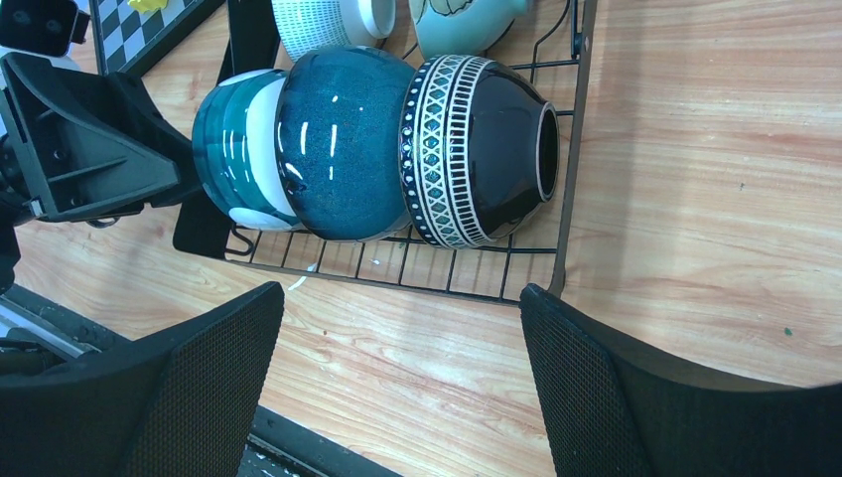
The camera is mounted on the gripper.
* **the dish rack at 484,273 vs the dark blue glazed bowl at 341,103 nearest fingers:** the dark blue glazed bowl
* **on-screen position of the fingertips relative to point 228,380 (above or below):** above
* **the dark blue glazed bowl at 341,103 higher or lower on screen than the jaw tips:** higher
